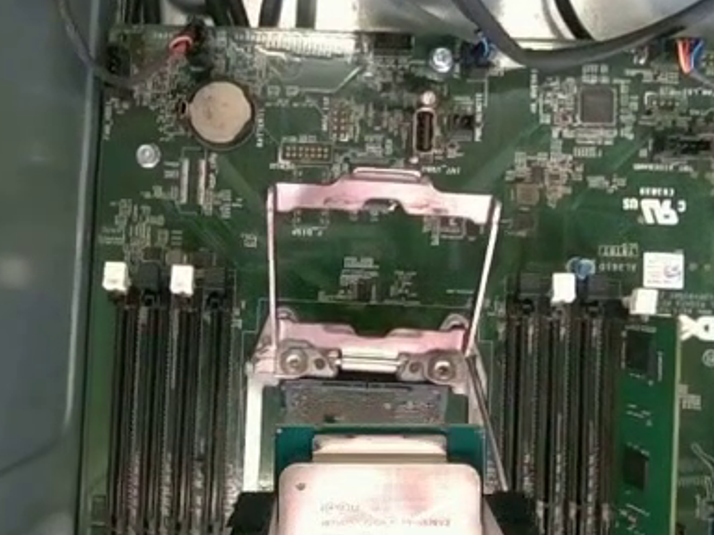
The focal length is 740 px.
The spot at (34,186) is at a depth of 20 cm.
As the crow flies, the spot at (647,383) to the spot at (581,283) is 3 cm.
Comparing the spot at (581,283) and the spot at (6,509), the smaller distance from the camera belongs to the spot at (6,509).
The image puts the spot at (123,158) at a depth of 24 cm.
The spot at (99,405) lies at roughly 24 cm from the camera.
